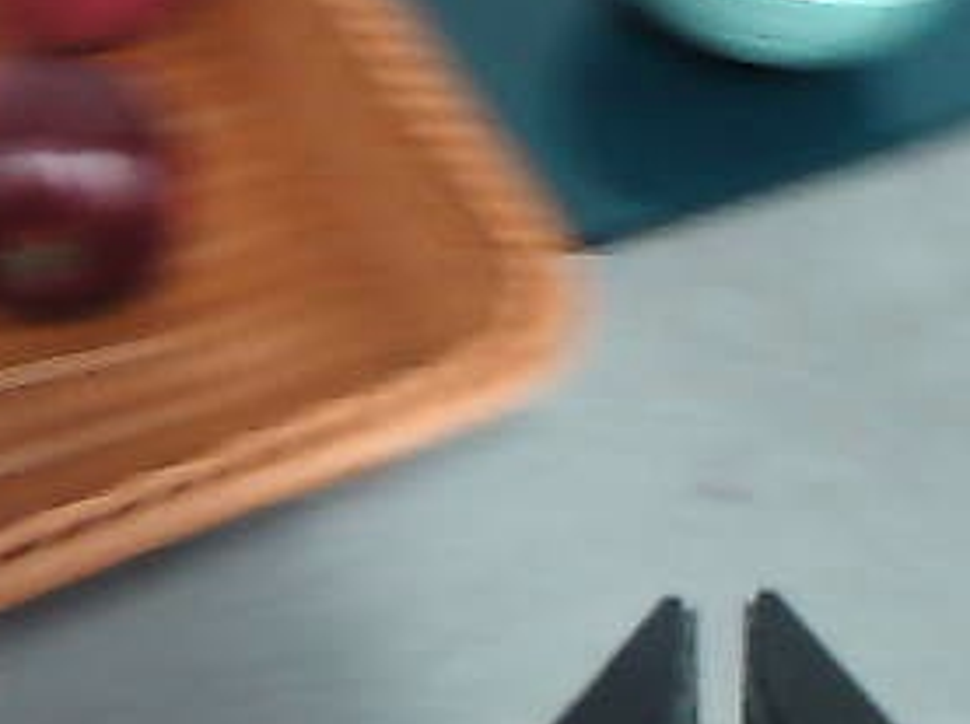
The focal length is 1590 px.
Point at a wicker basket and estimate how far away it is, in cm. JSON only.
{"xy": [358, 295], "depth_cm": 42.6}
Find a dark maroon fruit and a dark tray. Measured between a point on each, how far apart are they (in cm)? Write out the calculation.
Dark maroon fruit: pixel (47, 180), depth ≈ 37.0 cm
Dark tray: pixel (646, 127), depth ≈ 49.8 cm
Gap in the image plane ≈ 13.5 cm
Depth gap = 49.8 - 37.0 = 12.8 cm
Distance = sqrt(gap in the image plane^2 + depth gap^2) = sqrt(13.5^2 + 12.8^2) = 18.6 cm
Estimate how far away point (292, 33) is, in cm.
44.0
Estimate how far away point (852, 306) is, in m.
0.471
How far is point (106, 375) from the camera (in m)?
0.400
